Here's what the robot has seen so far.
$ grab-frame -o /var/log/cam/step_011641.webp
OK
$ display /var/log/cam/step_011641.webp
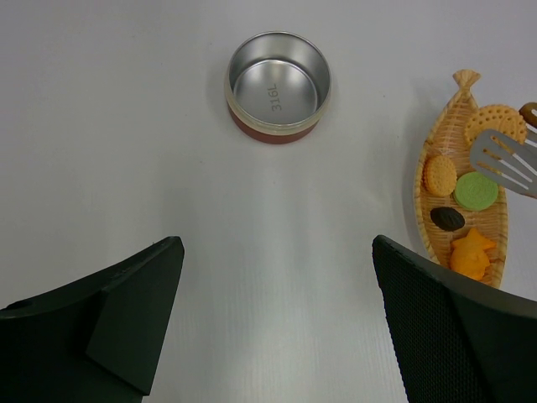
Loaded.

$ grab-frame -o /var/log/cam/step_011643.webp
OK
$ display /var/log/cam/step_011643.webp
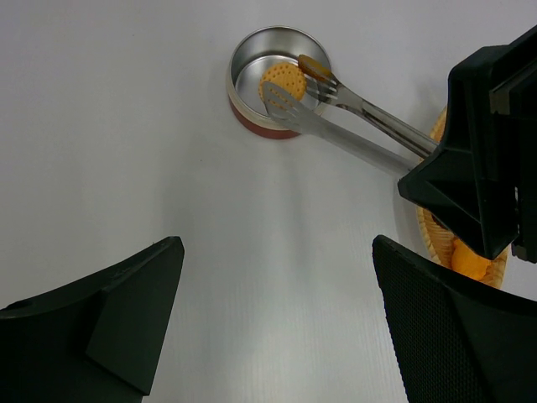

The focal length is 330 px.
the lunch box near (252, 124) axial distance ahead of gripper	211 millimetres
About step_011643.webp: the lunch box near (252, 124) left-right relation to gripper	left
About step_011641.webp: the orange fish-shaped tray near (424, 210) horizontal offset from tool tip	right 167 millimetres
